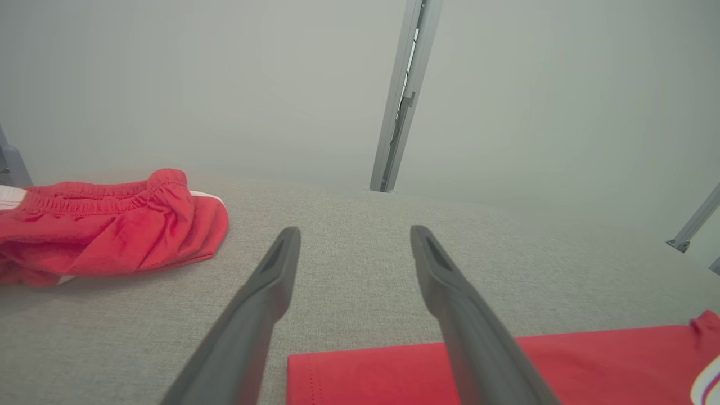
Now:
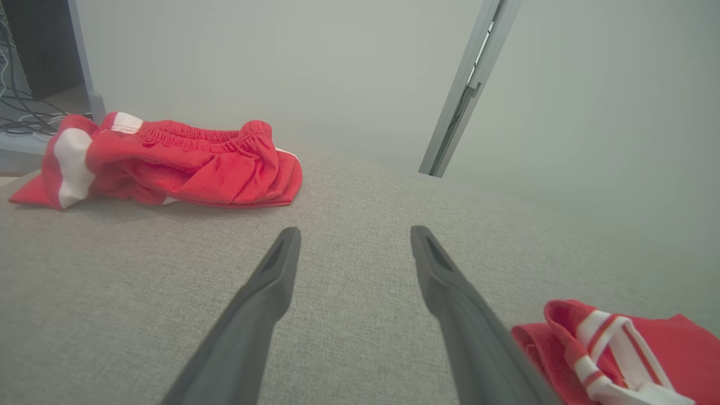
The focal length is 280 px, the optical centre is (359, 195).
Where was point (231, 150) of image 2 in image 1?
[141, 204]
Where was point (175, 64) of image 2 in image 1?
[94, 107]
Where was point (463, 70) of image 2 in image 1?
[396, 81]
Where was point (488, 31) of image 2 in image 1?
[414, 40]
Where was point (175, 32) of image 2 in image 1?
[88, 73]
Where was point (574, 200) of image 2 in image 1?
[521, 191]
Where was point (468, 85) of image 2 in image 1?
[404, 95]
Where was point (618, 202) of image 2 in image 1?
[561, 187]
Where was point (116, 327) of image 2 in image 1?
out of view
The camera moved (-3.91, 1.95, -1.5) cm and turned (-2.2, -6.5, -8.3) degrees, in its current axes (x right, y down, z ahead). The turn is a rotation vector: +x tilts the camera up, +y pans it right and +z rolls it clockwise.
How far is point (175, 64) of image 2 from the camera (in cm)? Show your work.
In image 1: (94, 107)
Lens distortion: too large to triangulate
Estimated depth ≈ 68.2 cm
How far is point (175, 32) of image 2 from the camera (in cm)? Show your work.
In image 1: (88, 73)
Lens distortion: too large to triangulate
Estimated depth ≈ 64.3 cm
